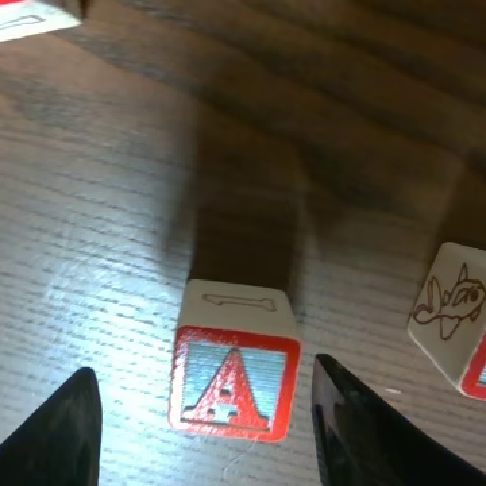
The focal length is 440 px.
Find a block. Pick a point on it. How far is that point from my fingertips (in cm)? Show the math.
Where the fingertips would meet: at (193, 402), depth ≈ 9.5 cm
Block: at (235, 338), depth ≈ 10.1 cm
Ahead = object depth - fingertip depth = 10.1 - 9.5 = 0.6 cm
Right of the fingertips ≈ 1.0 cm
Down from the fingertips ≈ -1.2 cm
Straight-line distance = √(ahead² + right² + down²) = √(0.6² + 1.0² + (-1.2)²) = 1.7 cm
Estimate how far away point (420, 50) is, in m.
0.110
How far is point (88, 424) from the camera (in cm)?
8.6
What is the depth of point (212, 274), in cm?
12.9
